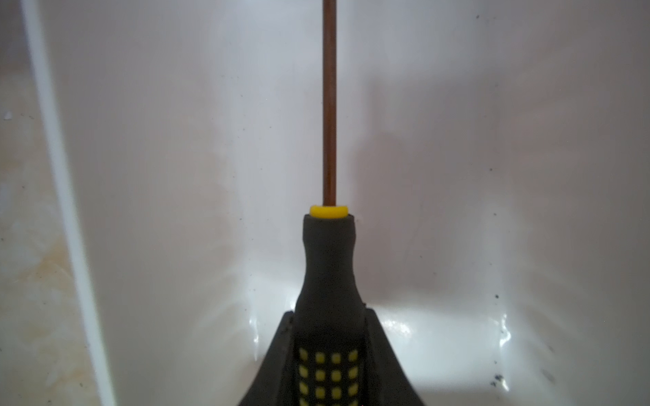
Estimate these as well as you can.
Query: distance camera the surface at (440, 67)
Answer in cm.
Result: approx. 9.7 centimeters
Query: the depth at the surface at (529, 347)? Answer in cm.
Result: approx. 10.0 centimeters
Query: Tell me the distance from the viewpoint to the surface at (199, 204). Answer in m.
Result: approx. 0.108 meters
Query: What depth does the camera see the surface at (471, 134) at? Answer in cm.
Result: approx. 9.8 centimeters
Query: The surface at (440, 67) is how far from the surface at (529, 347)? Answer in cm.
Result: approx. 12.0 centimeters
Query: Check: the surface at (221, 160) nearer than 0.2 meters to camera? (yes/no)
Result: yes
